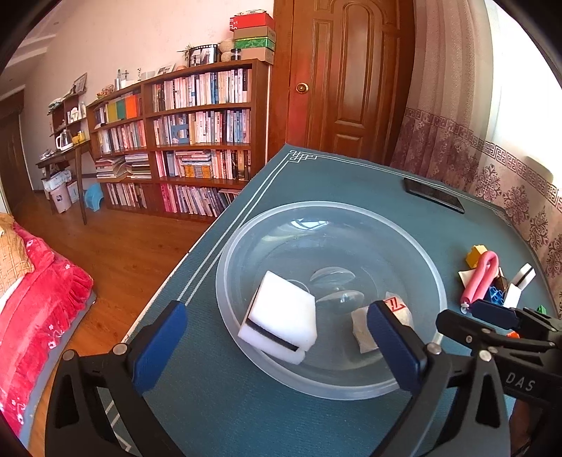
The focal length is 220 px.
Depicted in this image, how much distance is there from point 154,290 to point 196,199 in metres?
0.72

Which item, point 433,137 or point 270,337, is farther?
point 433,137

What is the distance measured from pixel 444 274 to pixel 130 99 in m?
1.92

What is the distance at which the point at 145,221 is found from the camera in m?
1.52

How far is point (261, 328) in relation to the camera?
12.3 centimetres

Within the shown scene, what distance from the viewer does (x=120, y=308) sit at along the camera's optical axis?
91.6cm

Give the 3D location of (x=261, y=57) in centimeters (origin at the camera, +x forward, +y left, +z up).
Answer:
(83.4, 8.3, 96.5)

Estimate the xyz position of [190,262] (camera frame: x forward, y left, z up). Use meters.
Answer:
(0.237, 0.101, -0.026)

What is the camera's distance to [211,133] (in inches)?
45.98

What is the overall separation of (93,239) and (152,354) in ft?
6.38

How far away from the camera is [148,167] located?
1348mm

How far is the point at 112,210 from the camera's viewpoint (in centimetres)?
167.9

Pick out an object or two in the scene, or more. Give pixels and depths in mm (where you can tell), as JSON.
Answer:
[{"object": "red-covered bed", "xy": [35, 299]}, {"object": "bagged bandage roll", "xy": [365, 327]}, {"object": "black phone", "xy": [434, 195], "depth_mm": 388}, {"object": "bookshelf", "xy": [197, 141], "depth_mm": 1206}, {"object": "clear plastic bowl", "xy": [246, 246]}, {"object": "white sponge", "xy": [281, 316], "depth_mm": 125}]

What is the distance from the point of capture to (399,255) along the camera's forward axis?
0.23 metres

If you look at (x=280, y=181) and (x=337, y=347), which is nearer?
(x=337, y=347)

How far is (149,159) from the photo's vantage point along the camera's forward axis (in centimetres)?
128.0

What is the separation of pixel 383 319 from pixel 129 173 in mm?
1933

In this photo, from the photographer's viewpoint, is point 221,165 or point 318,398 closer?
point 318,398
